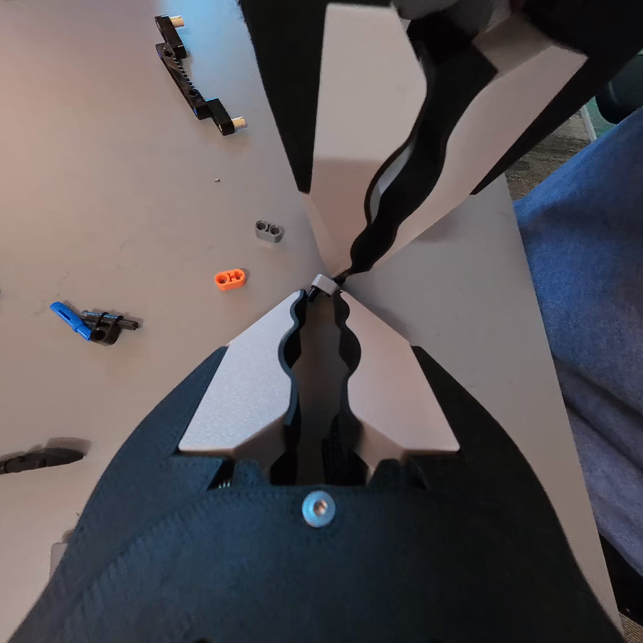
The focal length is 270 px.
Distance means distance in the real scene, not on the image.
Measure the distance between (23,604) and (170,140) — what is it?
0.748 feet

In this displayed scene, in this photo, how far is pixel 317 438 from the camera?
0.139 m

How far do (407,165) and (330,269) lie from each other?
0.179ft

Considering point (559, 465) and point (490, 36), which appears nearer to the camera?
point (490, 36)

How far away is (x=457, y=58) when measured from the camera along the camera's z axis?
0.221 ft

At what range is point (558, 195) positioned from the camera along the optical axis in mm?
178

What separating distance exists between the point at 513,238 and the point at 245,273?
0.187 metres

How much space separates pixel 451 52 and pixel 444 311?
4.95 inches

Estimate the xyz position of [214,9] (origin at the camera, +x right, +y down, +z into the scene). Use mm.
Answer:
(-76, -223, 193)

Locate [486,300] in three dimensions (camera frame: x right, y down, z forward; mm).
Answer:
(108, -13, 177)

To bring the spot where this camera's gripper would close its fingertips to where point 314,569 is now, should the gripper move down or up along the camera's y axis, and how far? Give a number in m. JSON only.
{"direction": "down", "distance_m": 0.054}

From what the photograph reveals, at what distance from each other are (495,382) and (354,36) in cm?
17.6

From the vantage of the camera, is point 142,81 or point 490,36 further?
point 142,81

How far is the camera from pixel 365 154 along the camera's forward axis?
0.073 metres

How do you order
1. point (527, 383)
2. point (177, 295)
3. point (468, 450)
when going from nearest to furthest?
point (468, 450), point (177, 295), point (527, 383)

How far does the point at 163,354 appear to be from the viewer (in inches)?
5.31

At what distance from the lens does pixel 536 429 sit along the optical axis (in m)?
0.161

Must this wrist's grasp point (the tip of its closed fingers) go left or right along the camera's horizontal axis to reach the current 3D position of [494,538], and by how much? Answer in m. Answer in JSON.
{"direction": "right", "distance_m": 0.029}

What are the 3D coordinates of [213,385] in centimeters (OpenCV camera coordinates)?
(-3.2, 1.9, 7.9)

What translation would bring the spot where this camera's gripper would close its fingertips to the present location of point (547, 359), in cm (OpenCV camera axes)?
(14.6, 4.0, 2.3)

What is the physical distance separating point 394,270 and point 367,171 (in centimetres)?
9.8

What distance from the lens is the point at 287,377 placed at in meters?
0.082

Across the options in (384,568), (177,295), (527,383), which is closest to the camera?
(384,568)

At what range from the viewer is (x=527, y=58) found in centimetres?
6.0

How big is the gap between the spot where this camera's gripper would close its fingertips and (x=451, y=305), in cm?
8.5

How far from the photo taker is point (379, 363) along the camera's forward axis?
0.286 feet
